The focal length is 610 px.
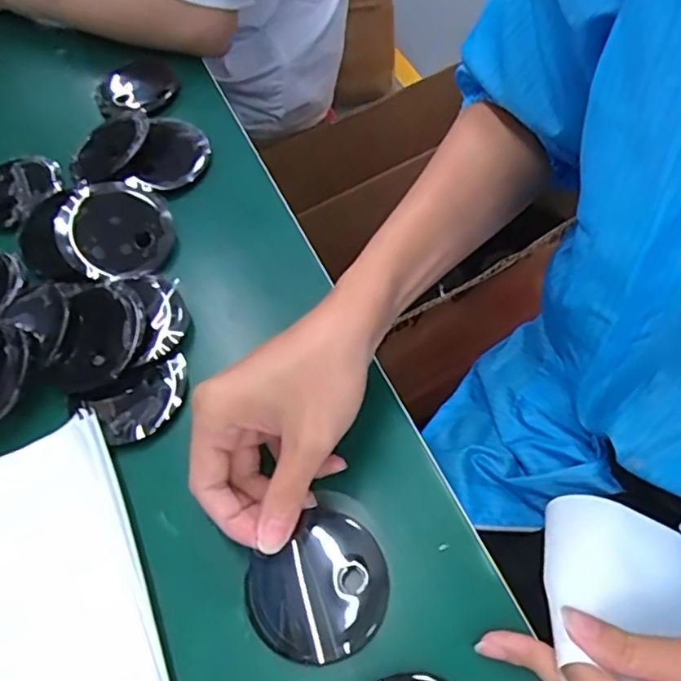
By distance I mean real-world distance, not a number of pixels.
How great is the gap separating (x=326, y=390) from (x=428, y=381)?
47.3 centimetres

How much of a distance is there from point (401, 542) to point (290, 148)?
59.4cm

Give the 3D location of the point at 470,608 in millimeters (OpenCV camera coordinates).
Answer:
(71, 146, 328)

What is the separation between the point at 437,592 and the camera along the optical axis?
1.090 ft

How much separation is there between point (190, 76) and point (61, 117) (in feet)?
0.601

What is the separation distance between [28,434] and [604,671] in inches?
14.19

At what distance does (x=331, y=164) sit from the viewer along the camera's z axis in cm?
88.2

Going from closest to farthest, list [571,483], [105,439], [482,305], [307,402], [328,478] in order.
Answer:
[307,402]
[328,478]
[105,439]
[571,483]
[482,305]

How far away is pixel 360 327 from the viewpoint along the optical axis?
0.326 metres

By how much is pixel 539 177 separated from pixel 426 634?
11.50 inches

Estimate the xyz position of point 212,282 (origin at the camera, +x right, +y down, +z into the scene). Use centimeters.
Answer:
(-9.9, -4.5, 46.9)

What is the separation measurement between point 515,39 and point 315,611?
0.337 metres

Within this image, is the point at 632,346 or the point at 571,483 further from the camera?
the point at 571,483

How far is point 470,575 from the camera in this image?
336 mm

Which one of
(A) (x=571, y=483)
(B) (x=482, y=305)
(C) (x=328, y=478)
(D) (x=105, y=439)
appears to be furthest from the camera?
(B) (x=482, y=305)

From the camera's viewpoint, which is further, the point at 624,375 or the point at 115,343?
the point at 115,343

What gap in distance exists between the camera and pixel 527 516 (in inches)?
18.65

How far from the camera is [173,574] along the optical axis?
1.192 ft

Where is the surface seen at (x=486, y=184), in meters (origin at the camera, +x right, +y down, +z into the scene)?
(0.093, -0.099, 0.383)

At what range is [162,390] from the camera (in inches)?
15.74

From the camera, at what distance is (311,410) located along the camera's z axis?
315mm

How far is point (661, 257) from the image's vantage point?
281mm
